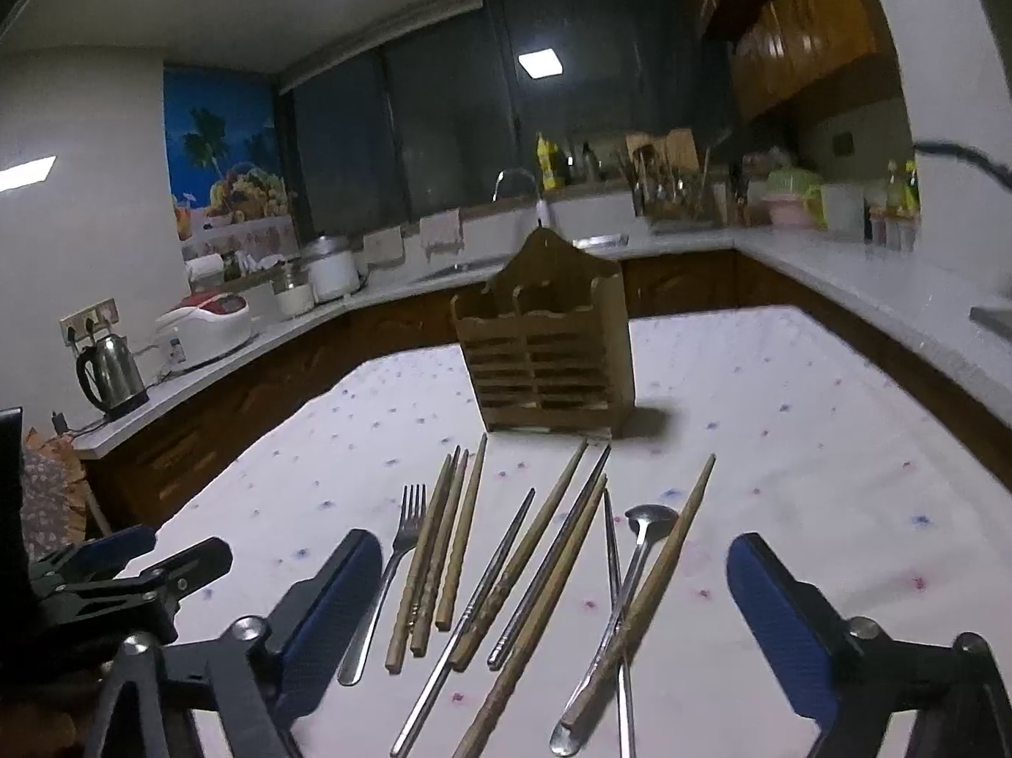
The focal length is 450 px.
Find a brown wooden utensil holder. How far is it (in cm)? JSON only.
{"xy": [552, 354], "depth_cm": 38.5}
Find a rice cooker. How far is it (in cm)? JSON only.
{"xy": [202, 327], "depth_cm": 102.8}
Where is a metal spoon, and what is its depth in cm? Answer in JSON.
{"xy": [652, 520], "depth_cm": 27.2}
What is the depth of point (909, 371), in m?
0.385
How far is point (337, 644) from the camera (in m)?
0.080
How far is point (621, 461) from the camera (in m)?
0.355
